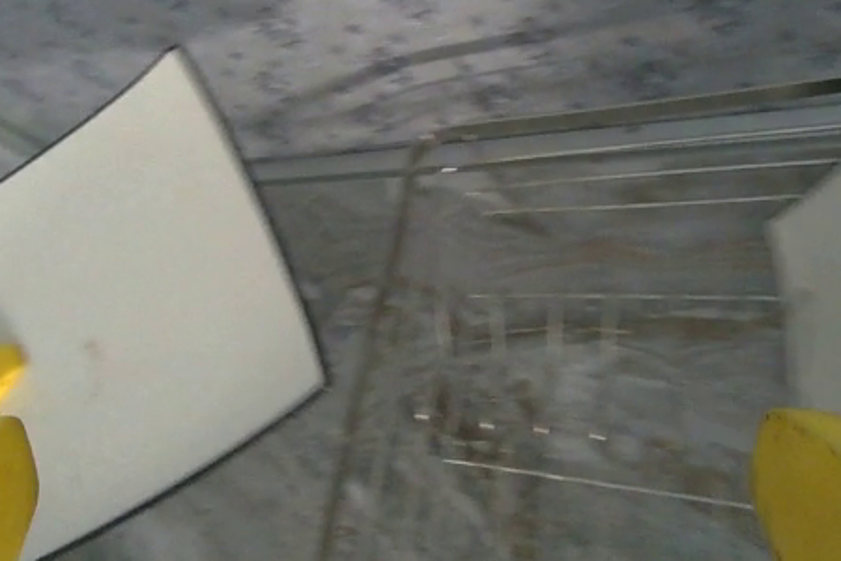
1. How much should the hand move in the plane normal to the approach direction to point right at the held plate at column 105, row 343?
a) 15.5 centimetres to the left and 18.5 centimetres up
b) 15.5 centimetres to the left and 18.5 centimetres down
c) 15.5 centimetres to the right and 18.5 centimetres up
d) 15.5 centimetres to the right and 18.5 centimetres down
b)
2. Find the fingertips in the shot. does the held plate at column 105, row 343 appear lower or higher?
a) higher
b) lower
a)
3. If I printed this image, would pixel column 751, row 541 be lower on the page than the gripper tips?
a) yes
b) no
a)
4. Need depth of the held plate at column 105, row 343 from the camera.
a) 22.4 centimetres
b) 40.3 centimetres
b)
